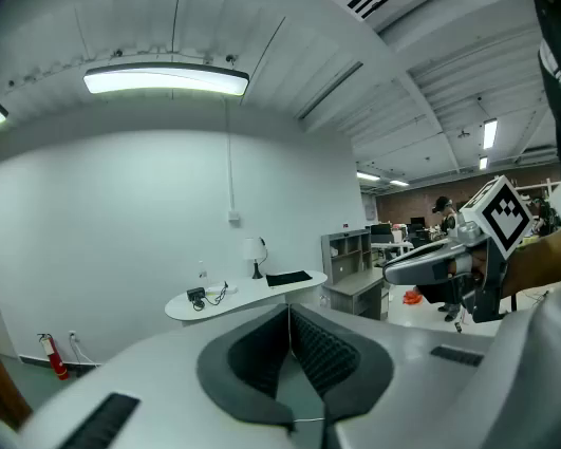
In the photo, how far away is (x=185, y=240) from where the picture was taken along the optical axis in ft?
3.95

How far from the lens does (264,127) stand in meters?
1.62

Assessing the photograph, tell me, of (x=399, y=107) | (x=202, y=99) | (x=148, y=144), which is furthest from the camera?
(x=399, y=107)

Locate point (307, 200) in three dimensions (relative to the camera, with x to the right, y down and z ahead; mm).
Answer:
(313, -280, 1790)

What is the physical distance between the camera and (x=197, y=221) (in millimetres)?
1259

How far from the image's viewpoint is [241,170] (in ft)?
4.81

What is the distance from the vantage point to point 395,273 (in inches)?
6.47

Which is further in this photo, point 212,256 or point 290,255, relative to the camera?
point 290,255

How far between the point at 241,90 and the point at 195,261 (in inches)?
54.94

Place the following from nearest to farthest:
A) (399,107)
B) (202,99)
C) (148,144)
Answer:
(148,144)
(202,99)
(399,107)

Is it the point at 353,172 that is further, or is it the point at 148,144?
the point at 353,172

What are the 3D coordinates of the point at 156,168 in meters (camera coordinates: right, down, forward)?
(-1.044, -0.475, 1.124)

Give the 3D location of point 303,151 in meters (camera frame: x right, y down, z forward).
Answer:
(0.278, -0.892, 1.830)

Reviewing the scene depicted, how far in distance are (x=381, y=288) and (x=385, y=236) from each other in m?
2.29

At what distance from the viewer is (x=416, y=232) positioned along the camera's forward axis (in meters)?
2.58

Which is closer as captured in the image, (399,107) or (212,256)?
(212,256)

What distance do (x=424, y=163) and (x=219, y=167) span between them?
4.78 meters

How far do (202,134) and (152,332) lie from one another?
1808 mm

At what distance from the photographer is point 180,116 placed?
121.7cm

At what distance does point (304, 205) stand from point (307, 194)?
13.9 centimetres

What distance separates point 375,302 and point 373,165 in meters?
3.29

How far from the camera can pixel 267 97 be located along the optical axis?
1.47m

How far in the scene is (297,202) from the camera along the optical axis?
1.72 m
